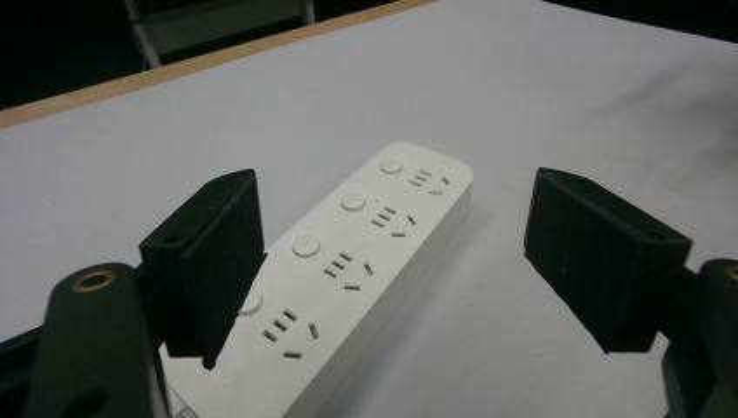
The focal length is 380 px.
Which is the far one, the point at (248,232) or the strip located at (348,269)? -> strip located at (348,269)
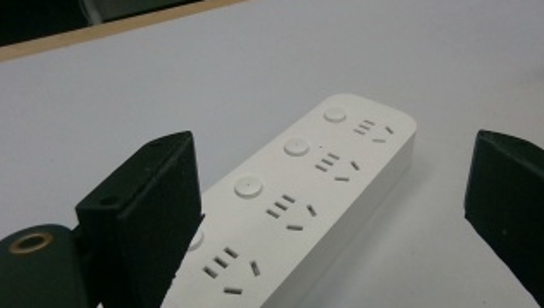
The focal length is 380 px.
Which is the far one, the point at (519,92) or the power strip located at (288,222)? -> point at (519,92)
